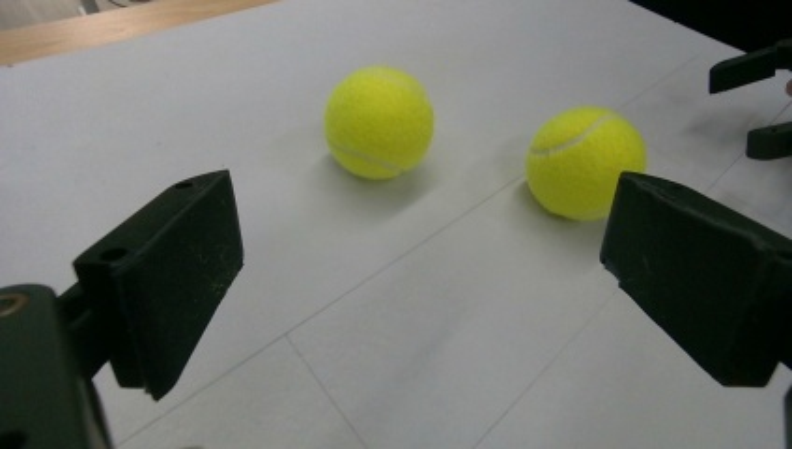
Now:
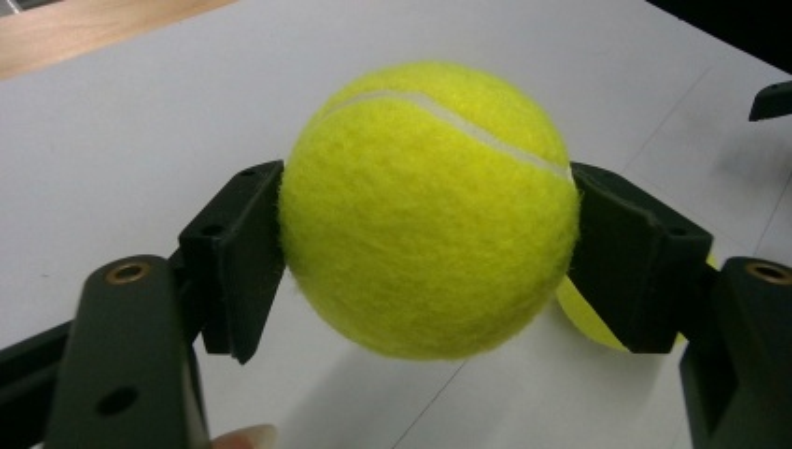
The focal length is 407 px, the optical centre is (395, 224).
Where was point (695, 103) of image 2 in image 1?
[675, 84]
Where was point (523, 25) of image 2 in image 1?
[526, 23]
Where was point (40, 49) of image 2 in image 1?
[152, 32]
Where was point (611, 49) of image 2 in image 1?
[603, 43]
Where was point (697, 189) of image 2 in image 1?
[665, 142]
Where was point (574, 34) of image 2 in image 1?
[570, 31]
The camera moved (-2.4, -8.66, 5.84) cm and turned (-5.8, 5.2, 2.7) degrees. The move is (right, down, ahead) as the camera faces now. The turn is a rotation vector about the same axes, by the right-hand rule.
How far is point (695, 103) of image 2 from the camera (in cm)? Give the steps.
Same point in image 1: (675, 84)
Lens distortion: small
With the camera's turn undone = (675, 84) rotated by (5.8, -5.2, -2.7) degrees = (626, 33)
Disparity in y = 33 - 103 = -70 px
Pixels from centre = 33 - 224 = -191 px
Depth = (focal length * move down - pixels from centre * move ahead) / disparity = (407 * (-8.66) - (-191) * 5.84) / (-70) = (-3524.62 - (-1115.44)) / (-70) = -2409.18 / (-70) = 34.4 cm
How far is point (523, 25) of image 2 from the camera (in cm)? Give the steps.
Same point in image 1: (526, 23)
Lens distortion: small
With the camera's turn undone = (526, 23) rotated by (5.8, -5.2, -2.7) degrees = (482, -31)
Disparity in y = -31 - 25 = -56 px
Pixels from centre = -31 - 224 = -255 px
Depth = (focal length * move down - pixels from centre * move ahead) / disparity = (407 * (-8.66) - (-255) * 5.84) / (-56) = (-3524.62 - (-1489.2)) / (-56) = -2035.42 / (-56) = 36.3 cm
